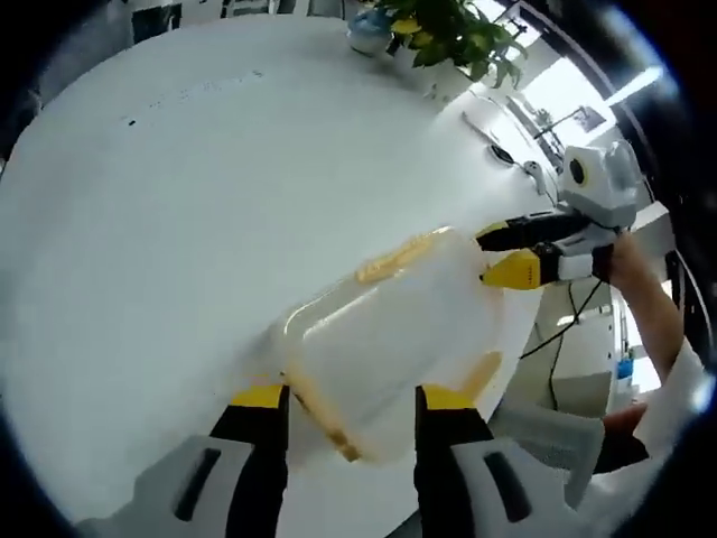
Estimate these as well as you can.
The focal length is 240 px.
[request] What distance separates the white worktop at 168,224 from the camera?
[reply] 157 mm
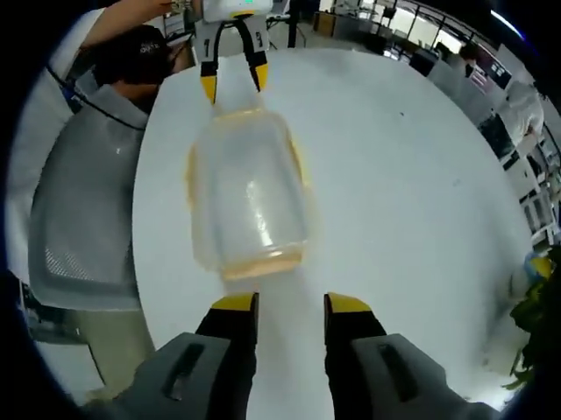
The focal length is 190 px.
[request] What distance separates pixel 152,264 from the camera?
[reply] 194 mm
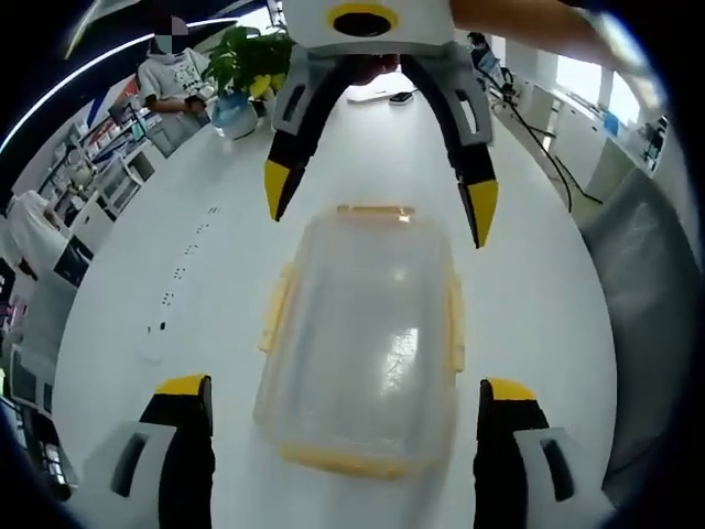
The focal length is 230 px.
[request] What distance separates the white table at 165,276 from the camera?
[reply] 277 mm
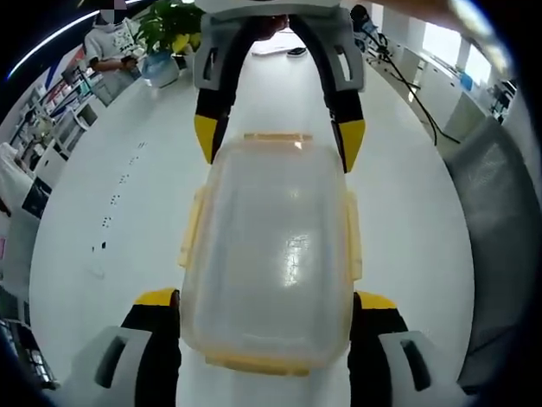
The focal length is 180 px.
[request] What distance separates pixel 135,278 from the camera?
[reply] 167 mm
